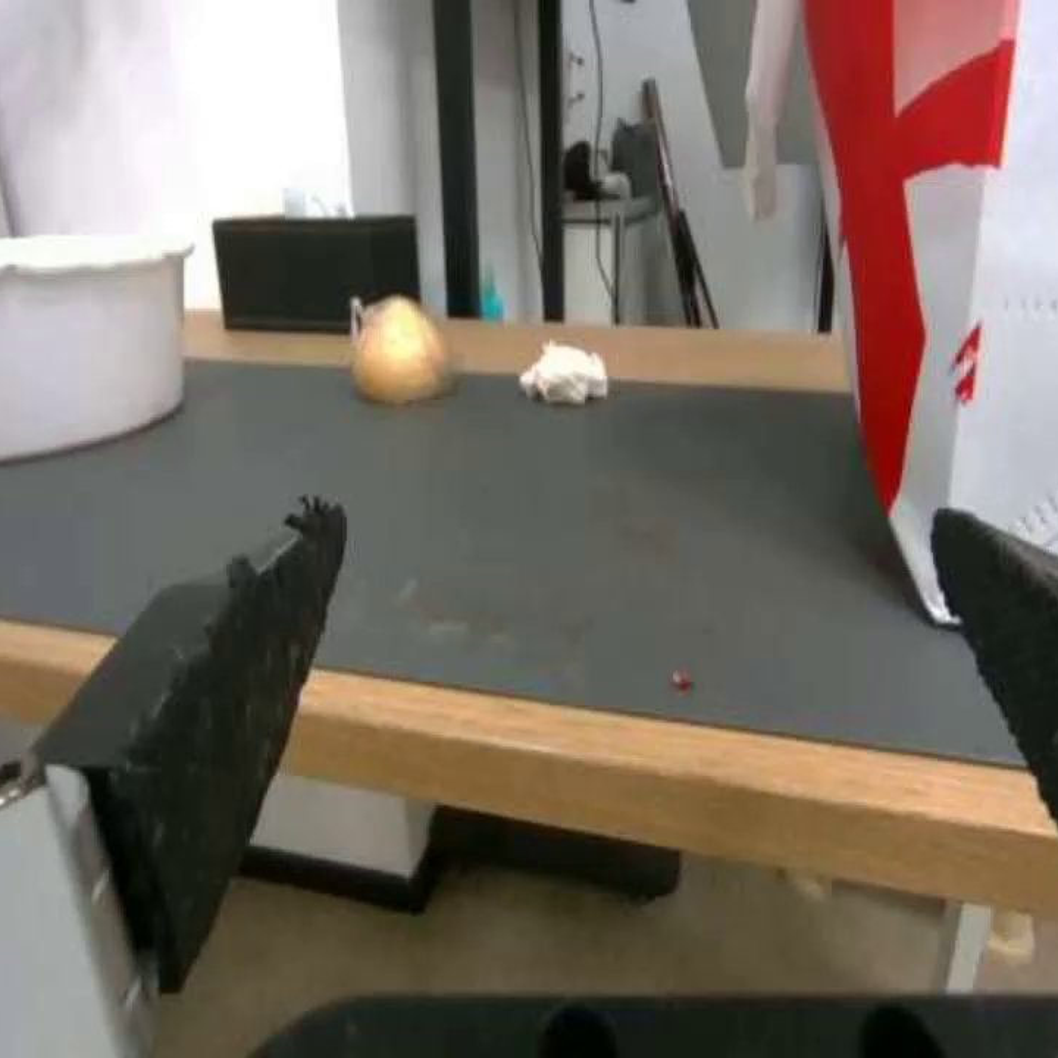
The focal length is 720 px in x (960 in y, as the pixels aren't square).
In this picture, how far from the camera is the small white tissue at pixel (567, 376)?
The camera is 56.3 centimeters from the small white tissue at pixel (567, 376).
